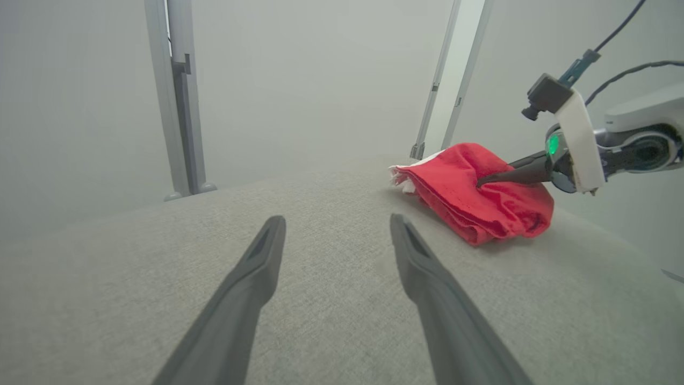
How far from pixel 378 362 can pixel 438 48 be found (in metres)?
1.180

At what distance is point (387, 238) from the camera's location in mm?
288

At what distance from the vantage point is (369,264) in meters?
0.240

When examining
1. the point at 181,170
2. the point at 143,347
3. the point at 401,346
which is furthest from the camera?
the point at 181,170

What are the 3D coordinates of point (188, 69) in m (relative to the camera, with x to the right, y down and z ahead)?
(-0.284, -0.228, 0.492)

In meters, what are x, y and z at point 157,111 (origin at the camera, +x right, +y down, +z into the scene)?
(-0.332, -0.146, 0.475)

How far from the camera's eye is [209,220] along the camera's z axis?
0.270m

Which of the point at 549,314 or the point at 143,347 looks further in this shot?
the point at 549,314

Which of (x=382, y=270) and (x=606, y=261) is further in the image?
(x=606, y=261)

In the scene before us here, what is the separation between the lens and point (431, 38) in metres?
0.999

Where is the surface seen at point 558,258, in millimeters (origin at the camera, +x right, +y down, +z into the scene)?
(264, 80, 312)

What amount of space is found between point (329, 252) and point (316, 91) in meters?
0.576

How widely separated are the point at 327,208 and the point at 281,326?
186 millimetres

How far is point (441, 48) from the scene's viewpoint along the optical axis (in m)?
1.070

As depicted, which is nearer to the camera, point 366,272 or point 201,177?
point 366,272

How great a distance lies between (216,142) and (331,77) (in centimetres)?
35.8

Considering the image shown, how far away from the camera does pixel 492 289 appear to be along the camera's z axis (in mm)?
238

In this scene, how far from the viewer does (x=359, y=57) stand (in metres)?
0.783

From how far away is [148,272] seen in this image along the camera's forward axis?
191mm

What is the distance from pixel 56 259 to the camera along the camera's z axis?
19.0cm

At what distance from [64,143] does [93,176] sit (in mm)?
66

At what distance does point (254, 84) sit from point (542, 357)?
0.643 m

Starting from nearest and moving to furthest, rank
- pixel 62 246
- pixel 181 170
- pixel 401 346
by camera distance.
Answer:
pixel 401 346
pixel 62 246
pixel 181 170
